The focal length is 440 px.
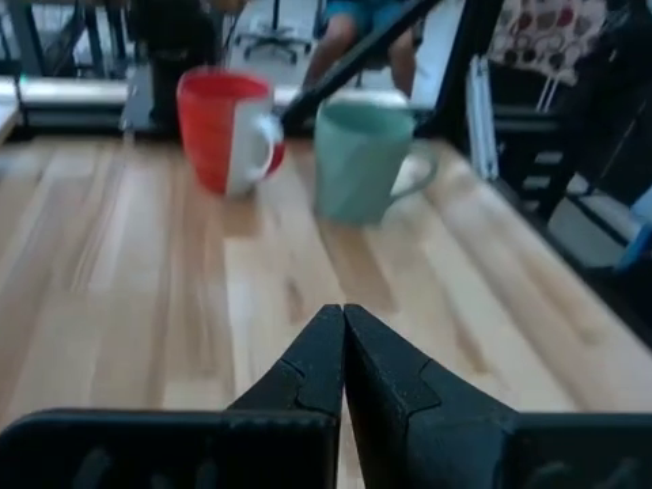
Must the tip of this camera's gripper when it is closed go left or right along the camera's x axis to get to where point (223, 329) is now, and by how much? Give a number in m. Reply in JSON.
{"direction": "left", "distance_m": 0.078}

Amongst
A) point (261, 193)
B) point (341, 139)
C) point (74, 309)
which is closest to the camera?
point (74, 309)

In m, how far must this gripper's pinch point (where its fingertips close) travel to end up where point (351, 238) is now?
0.31

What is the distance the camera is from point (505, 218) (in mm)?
481

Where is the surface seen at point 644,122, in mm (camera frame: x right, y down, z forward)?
(1514, -578, 2151)

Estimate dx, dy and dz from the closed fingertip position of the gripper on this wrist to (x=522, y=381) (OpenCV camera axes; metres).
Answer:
(0.131, 0.075, 0.200)

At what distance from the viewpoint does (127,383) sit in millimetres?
266

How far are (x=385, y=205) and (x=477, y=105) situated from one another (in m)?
0.23

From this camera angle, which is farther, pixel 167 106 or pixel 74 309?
pixel 167 106

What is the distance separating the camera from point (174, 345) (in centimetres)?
29.3

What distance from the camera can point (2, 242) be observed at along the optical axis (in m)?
0.35

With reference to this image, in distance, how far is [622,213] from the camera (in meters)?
2.29

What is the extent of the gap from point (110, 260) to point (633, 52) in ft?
2.26

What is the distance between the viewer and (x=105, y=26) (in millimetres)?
2534

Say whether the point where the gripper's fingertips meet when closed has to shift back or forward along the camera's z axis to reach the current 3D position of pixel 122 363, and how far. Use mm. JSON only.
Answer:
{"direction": "forward", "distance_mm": 166}

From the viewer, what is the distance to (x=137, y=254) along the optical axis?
1.181ft

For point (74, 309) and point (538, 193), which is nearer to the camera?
point (74, 309)

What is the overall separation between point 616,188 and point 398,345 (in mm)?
2713

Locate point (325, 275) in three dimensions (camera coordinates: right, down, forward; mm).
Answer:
(-1, 26, 371)

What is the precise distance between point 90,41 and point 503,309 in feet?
8.74

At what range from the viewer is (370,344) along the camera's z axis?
8.2 cm

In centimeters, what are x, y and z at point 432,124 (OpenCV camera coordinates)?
(14.4, -16.3, 60.5)

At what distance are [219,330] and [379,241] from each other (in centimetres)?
17.9

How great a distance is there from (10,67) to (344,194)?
1868 millimetres

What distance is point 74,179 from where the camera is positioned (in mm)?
433

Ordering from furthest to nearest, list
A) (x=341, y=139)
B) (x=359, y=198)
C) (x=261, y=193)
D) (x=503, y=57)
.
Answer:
(x=503, y=57) → (x=261, y=193) → (x=359, y=198) → (x=341, y=139)

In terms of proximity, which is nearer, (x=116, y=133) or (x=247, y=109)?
(x=247, y=109)
